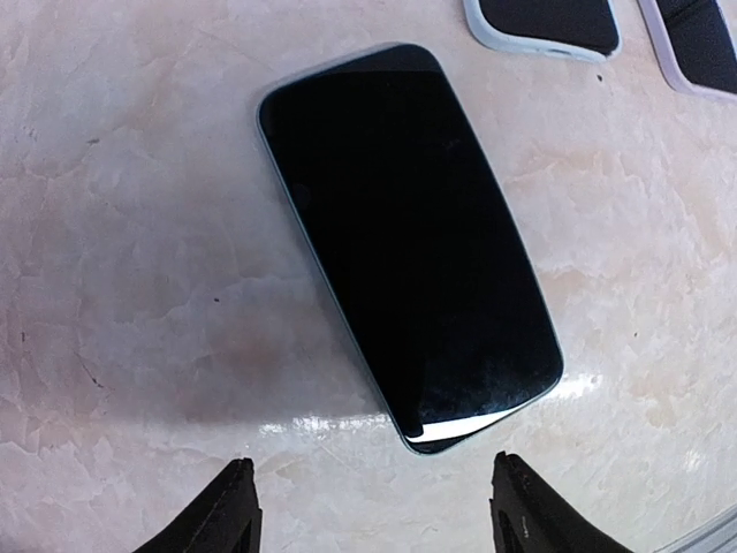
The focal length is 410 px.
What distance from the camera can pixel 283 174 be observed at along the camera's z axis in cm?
13.7

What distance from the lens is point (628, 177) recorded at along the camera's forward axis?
155mm

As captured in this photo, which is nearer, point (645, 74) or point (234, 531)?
point (234, 531)

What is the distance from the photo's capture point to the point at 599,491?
16.5 cm

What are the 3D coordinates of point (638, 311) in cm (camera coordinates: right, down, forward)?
(12.4, 1.6, 15.9)

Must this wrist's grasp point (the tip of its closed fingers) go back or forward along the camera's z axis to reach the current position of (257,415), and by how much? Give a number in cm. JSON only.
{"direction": "forward", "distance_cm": 5.2}

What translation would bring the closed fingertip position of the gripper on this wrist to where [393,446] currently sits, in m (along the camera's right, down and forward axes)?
(0.008, 0.016, 0.057)

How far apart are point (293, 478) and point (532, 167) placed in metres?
0.158

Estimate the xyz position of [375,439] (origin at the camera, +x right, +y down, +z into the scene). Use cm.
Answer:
(0.2, 6.3, 15.1)

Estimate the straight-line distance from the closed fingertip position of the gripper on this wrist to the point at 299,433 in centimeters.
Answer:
6.1

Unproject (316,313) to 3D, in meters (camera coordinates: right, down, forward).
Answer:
(-0.019, 0.013, 0.146)

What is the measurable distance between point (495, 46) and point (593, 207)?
79mm

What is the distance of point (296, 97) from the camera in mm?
136

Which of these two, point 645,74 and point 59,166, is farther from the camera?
point 645,74

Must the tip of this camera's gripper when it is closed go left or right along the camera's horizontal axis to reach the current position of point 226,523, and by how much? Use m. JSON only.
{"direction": "left", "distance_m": 0.032}

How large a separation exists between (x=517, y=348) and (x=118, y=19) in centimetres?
21.9

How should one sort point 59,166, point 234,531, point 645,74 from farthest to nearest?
point 645,74
point 59,166
point 234,531

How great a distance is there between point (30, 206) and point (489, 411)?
0.694 feet

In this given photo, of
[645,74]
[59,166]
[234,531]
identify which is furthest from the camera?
[645,74]

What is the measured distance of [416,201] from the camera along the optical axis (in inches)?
5.57

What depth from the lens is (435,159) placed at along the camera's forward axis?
0.141 meters

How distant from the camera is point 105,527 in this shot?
0.466ft

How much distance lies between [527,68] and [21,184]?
0.739 ft

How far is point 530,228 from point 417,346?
6.4cm

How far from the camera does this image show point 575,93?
150 mm

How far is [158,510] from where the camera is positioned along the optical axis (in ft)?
0.473

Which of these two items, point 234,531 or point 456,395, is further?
point 456,395
